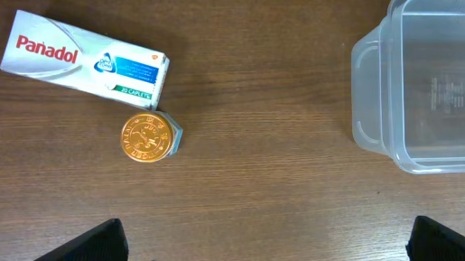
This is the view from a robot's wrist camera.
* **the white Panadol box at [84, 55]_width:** 0.048m.
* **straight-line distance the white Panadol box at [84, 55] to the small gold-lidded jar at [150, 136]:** 0.092m.
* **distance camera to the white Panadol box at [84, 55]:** 0.241m.
